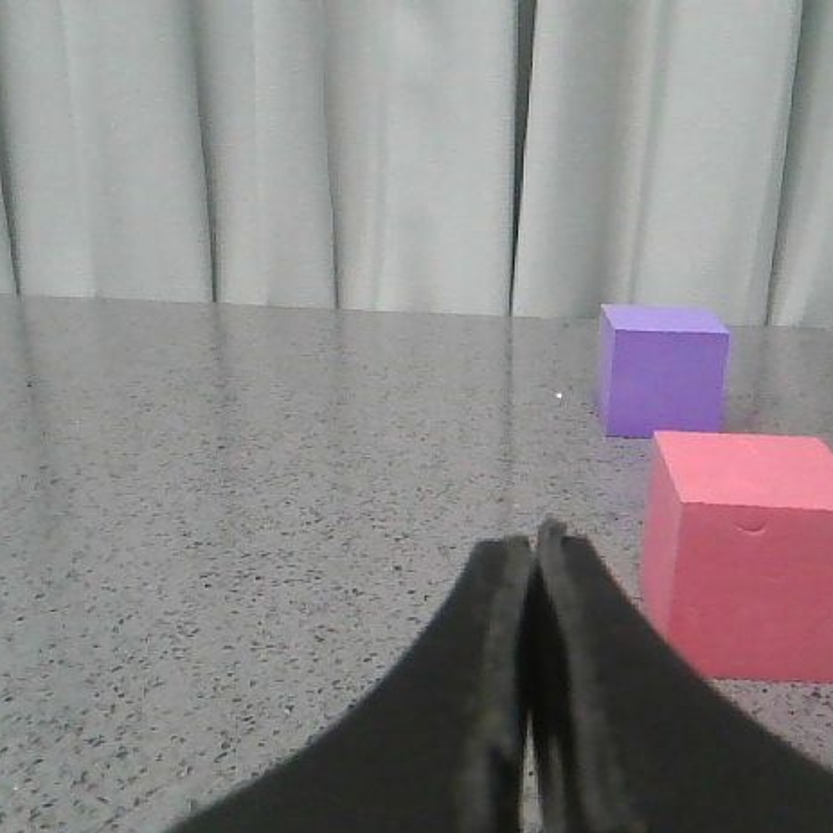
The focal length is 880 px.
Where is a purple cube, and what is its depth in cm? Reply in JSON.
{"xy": [662, 351], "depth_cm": 45.9}
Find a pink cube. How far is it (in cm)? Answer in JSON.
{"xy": [763, 529], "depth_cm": 26.1}
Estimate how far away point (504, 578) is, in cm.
10.5
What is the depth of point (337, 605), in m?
0.308
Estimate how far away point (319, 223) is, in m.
0.713
